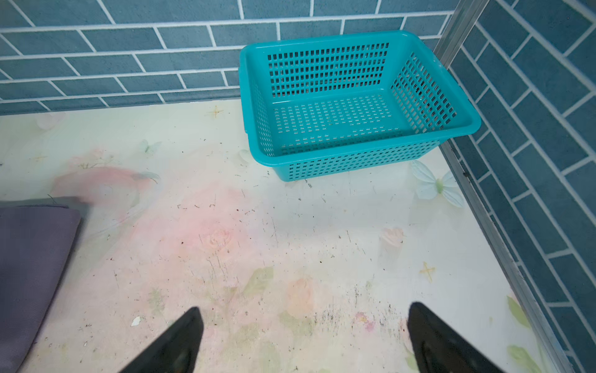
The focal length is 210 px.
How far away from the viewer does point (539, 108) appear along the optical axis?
31.8 centimetres

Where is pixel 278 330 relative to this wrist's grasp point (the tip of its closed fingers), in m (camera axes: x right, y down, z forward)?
(-0.030, 0.122, 0.187)

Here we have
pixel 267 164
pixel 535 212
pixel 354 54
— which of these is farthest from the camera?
pixel 354 54

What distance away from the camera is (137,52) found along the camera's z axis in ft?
1.32

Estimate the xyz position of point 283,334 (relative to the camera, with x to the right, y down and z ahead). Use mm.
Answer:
(-25, 176, 280)

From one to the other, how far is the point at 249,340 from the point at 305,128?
1.178 ft

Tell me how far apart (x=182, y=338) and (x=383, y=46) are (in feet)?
1.73

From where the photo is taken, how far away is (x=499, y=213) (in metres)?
0.40

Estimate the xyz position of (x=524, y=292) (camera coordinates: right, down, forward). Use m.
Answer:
(0.382, 0.158, 0.358)

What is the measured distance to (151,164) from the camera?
0.39 meters

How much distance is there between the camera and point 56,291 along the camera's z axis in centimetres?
29.4

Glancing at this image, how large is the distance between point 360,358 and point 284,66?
47.3 cm

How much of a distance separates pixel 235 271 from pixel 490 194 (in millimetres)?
492

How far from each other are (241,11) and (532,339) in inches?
25.64

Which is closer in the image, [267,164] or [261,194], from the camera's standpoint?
[267,164]

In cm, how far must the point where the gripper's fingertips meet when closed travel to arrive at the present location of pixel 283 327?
22.5

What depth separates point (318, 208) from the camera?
1.191 feet

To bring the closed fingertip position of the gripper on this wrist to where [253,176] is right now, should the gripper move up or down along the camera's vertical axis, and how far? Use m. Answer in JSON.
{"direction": "up", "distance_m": 0.079}

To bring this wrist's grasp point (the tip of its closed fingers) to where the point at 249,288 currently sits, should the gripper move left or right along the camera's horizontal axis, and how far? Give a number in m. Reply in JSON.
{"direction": "left", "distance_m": 0.076}

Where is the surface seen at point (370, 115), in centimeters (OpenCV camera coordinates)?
(15.3, -16.1, 46.5)

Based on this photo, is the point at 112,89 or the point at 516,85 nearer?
the point at 516,85

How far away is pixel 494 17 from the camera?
36.9cm

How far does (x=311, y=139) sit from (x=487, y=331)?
1.294 feet

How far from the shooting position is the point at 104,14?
349 millimetres

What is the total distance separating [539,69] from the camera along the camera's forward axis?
12.31 inches

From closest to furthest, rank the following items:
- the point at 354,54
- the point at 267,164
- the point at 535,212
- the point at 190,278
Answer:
the point at 267,164 → the point at 190,278 → the point at 535,212 → the point at 354,54

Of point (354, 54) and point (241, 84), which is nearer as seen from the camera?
point (241, 84)
